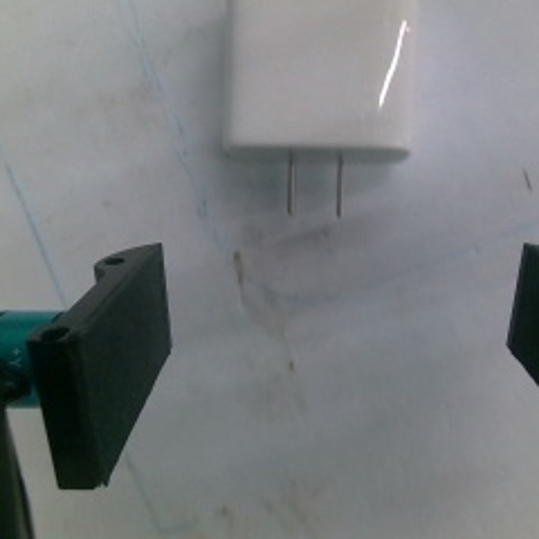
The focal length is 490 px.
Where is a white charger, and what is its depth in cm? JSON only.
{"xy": [322, 68], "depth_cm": 12.5}
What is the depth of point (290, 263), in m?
0.15
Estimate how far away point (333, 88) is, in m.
0.12
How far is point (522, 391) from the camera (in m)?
0.14
